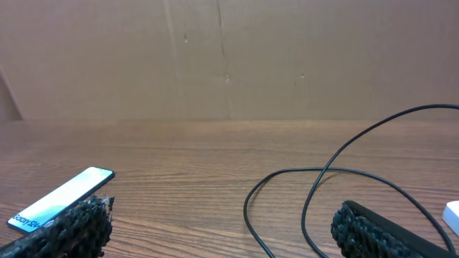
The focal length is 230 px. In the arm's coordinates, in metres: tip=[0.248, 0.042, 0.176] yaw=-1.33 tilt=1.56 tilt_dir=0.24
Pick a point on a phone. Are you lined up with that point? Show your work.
Phone: at (82, 185)
Where the gripper would land if lowered straight down: below the picture
Gap right in the picture ≈ -0.293 m
Gap up in the picture ≈ 0.272 m
Picture right, in the arm's axes = (cos(yaw), sin(yaw)) = (cos(-1.33), sin(-1.33)) = (0.238, -0.971)
Picture up, in the arm's axes = (-sin(yaw), cos(yaw)) = (0.971, 0.238)
Move = gap right × picture right + gap up × picture up = -0.293 × (0.238, -0.971) + 0.272 × (0.971, 0.238) = (0.194, 0.349) m
New position = tip + move = (0.248, 0.042) + (0.194, 0.349) = (0.442, 0.391) m
Length of the move = √(0.194² + 0.349²) = 0.399 m
Lined up (within 0.02 m)? 0.399 ≥ 0.02, so no
